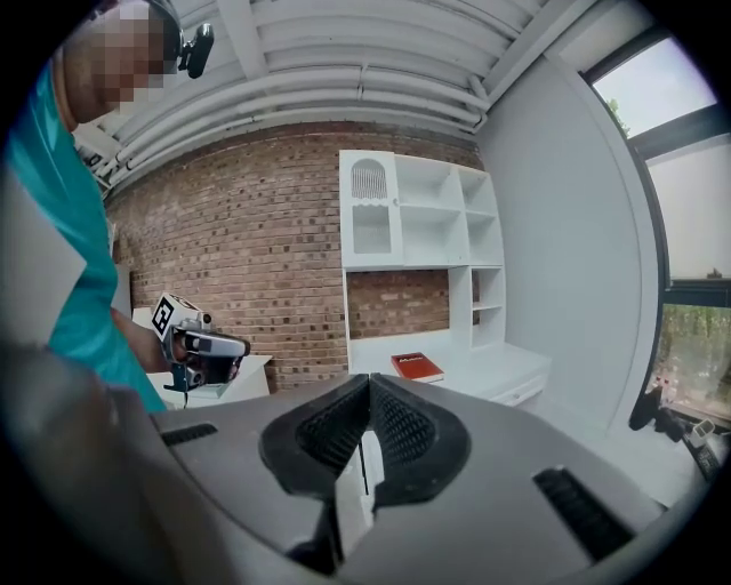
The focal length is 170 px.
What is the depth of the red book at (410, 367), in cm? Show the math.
Real size ≈ 20.2 cm
Endpoints: (394, 367), (439, 367)
Size in pixels = 439 - 394 = 45 px
Depth = focal length × real size / size in pixels = 170 × 20.2 / 45 = 76.3 cm
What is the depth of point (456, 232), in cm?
96.6
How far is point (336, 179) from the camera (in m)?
1.088
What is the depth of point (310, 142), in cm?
105.3
